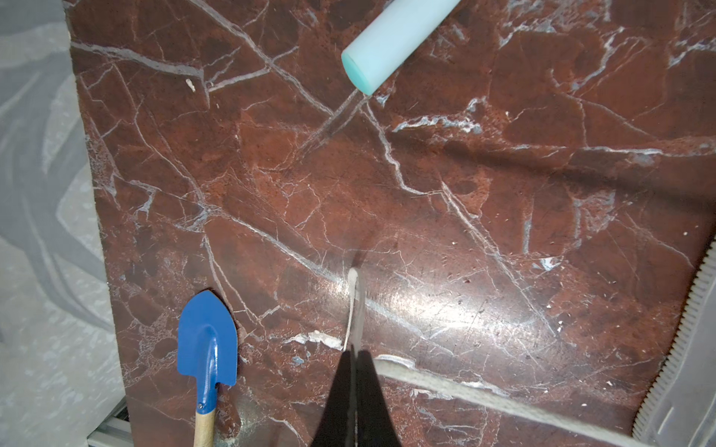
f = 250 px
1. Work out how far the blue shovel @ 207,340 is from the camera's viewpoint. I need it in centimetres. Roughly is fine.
About 24 cm
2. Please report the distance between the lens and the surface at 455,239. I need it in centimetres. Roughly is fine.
About 18 cm
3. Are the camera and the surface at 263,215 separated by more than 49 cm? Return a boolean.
False
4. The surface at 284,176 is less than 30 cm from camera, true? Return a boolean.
True
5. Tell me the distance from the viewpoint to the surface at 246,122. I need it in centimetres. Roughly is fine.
About 18 cm
